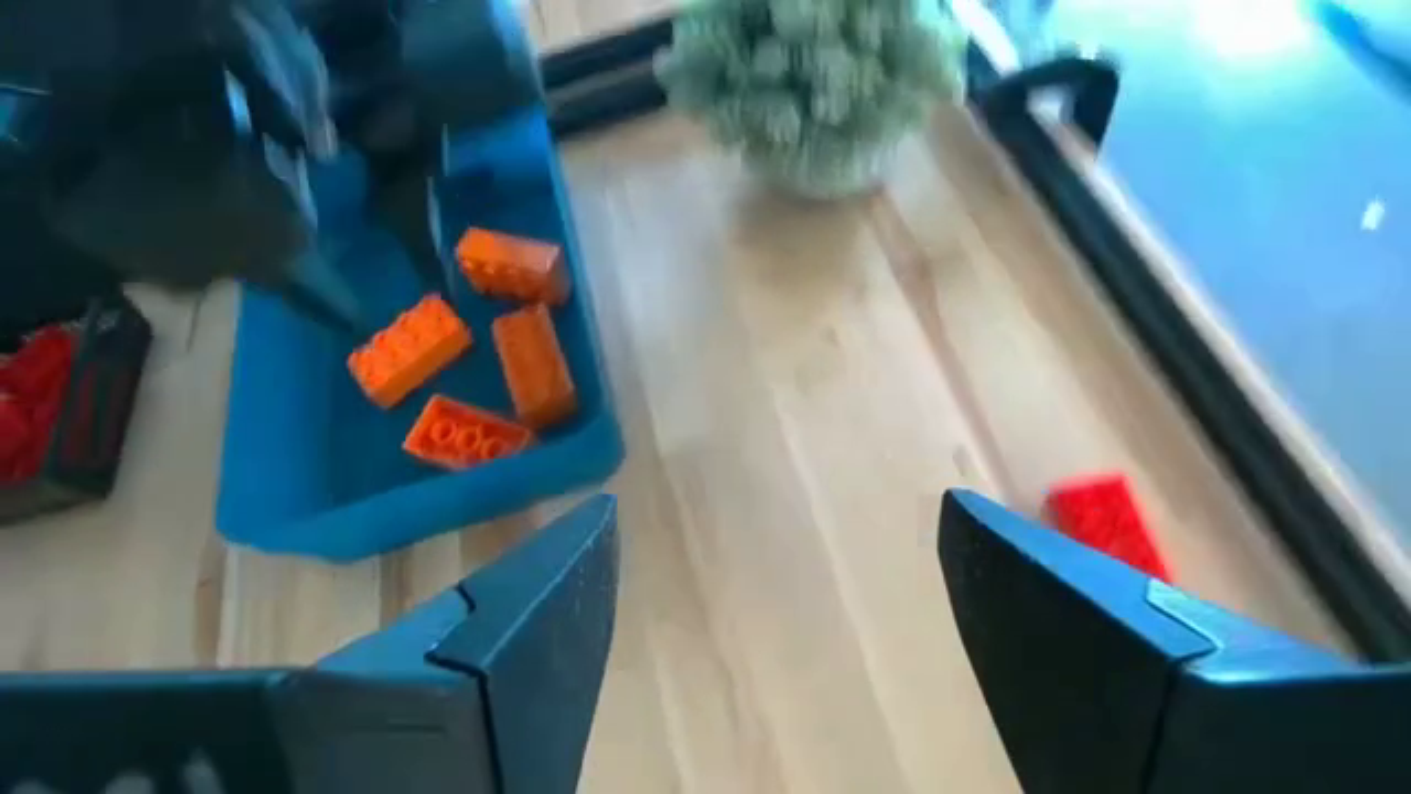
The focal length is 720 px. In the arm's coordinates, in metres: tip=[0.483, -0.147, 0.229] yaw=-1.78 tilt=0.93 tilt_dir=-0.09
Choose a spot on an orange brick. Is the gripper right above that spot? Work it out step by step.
Orange brick: pixel (525, 340)
Spot straight below the gripper: (830, 730)
Offset right in the picture ~ -0.153 m
Offset up in the picture ~ 0.199 m
Picture right, in the arm's axes = (cos(yaw), sin(yaw)) = (cos(-1.78), sin(-1.78)) = (-0.208, -0.978)
Picture up, in the arm's axes = (-sin(yaw), cos(yaw)) = (0.978, -0.208)
Move = offset right * picture right + offset up * picture up = -0.153 * (-0.208, -0.978) + 0.199 * (0.978, -0.208) = (0.226, 0.108) m
Target = tip + move = (0.483, -0.147) + (0.226, 0.108) = (0.709, -0.039) m
Distance to move = sqrt(0.226**2 + 0.108**2) = 0.250 m
Lined up (within 0.02 m)? 0.250 >= 0.02, so no
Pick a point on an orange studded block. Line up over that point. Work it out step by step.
Orange studded block: pixel (424, 340)
Spot straight below the gripper: (830, 730)
Offset right in the picture ~ -0.216 m
Offset up in the picture ~ 0.207 m
Picture right, in the arm's axes = (cos(yaw), sin(yaw)) = (cos(-1.78), sin(-1.78)) = (-0.208, -0.978)
Picture up, in the arm's axes = (-sin(yaw), cos(yaw)) = (0.978, -0.208)
Move = offset right * picture right + offset up * picture up = -0.216 * (-0.208, -0.978) + 0.207 * (0.978, -0.208) = (0.247, 0.168) m
Target = tip + move = (0.483, -0.147) + (0.247, 0.168) = (0.730, 0.021) m
Distance to move = sqrt(0.247**2 + 0.168**2) = 0.299 m
Lined up before the move (within 0.02 m)? 0.299 >= 0.02, so no
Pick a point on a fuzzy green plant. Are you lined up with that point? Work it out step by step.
Fuzzy green plant: pixel (810, 78)
Spot straight below the gripper: (830, 730)
Offset right in the picture ~ 0.015 m (measured parallel to the ground, though from here the point appears left of the landing spot)
Offset up in the picture ~ 0.269 m
Picture right, in the arm's axes = (cos(yaw), sin(yaw)) = (cos(-1.78), sin(-1.78)) = (-0.208, -0.978)
Picture up, in the arm's axes = (-sin(yaw), cos(yaw)) = (0.978, -0.208)
Move = offset right * picture right + offset up * picture up = 0.015 * (-0.208, -0.978) + 0.269 * (0.978, -0.208) = (0.260, -0.071) m
Target = tip + move = (0.483, -0.147) + (0.260, -0.071) = (0.743, -0.218) m
Distance to move = sqrt(0.260**2 + (-0.071)**2) = 0.270 m
Lined up (within 0.02 m)? 0.270 >= 0.02, so no
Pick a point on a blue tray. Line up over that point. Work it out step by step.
Blue tray: pixel (345, 464)
Spot straight below the gripper: (830, 730)
Offset right in the picture ~ -0.265 m
Offset up in the picture ~ 0.143 m
Picture right, in the arm's axes = (cos(yaw), sin(yaw)) = (cos(-1.78), sin(-1.78)) = (-0.208, -0.978)
Picture up, in the arm's axes = (-sin(yaw), cos(yaw)) = (0.978, -0.208)
Move = offset right * picture right + offset up * picture up = -0.265 * (-0.208, -0.978) + 0.143 * (0.978, -0.208) = (0.195, 0.229) m
Target = tip + move = (0.483, -0.147) + (0.195, 0.229) = (0.678, 0.082) m
Distance to move = sqrt(0.195**2 + 0.229**2) = 0.301 m
Lined up before the move (within 0.02 m)? 0.301 >= 0.02, so no
